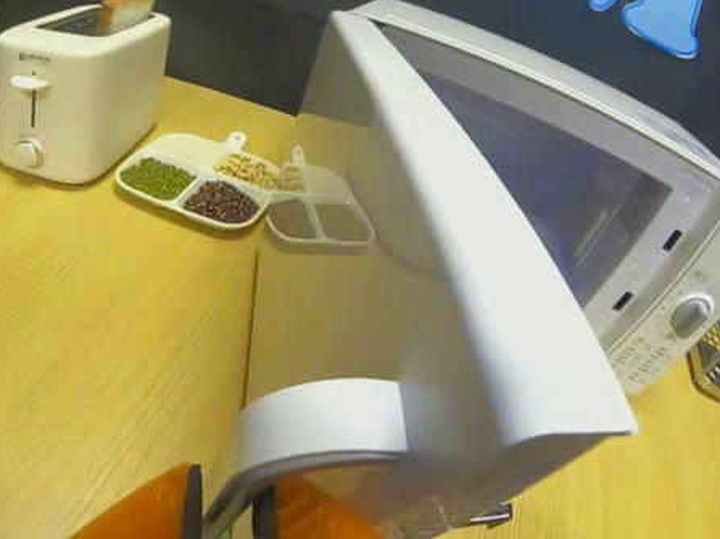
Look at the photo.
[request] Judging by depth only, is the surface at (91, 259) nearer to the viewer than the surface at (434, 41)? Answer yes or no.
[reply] No.
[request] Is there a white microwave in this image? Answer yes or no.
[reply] Yes.
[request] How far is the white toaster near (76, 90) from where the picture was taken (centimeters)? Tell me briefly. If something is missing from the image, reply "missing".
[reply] 38.9 centimetres or so.
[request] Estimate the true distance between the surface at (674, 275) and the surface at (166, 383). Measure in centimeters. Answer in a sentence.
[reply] I'd say 41.4 centimetres.
